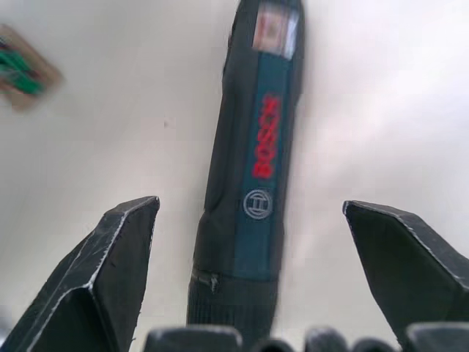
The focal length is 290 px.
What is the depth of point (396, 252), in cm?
7.4
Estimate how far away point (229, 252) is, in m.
0.122
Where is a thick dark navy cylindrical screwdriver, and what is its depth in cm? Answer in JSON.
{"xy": [238, 251], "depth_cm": 12.1}
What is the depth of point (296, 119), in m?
0.159
